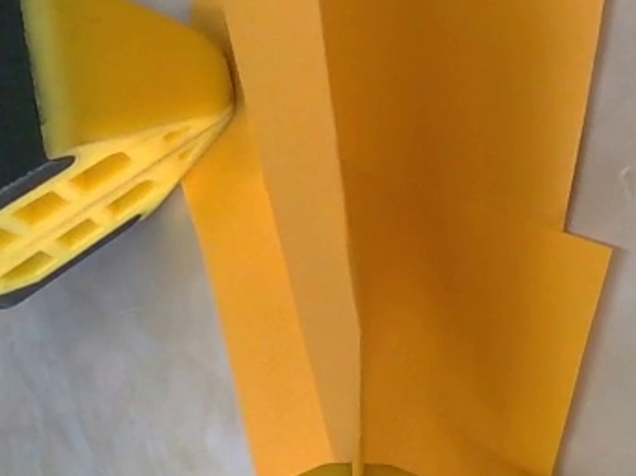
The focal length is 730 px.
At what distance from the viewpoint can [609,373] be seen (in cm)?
8.3

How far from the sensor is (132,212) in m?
0.15

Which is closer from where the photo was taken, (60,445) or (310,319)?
(310,319)

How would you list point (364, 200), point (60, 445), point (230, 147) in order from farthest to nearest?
point (60, 445) → point (230, 147) → point (364, 200)

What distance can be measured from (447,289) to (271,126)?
0.05m

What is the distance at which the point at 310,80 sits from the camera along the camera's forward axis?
0.12 m

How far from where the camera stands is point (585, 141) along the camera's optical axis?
0.283 ft

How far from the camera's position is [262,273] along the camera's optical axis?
133 millimetres

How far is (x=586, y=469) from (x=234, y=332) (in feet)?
0.23

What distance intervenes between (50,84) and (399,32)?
2.14 inches

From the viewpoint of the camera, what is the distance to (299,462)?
122mm

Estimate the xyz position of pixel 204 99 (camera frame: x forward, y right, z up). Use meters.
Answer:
(0.133, -0.020, 0.025)

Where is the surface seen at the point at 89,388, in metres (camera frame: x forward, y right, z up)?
(0.189, -0.058, -0.038)

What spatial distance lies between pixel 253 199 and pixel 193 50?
29mm

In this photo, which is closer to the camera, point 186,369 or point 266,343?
point 266,343

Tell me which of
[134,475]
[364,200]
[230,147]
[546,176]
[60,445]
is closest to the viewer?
[546,176]

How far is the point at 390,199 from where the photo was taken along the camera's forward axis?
0.11 metres

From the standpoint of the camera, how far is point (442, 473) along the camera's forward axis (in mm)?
100

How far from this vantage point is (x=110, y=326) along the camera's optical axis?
0.594 feet

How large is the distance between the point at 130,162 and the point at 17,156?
22 mm

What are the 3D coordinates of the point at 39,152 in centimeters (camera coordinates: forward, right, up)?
(11.2, -4.2, 1.3)

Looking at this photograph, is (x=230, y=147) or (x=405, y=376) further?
(x=230, y=147)

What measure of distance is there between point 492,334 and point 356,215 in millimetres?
31
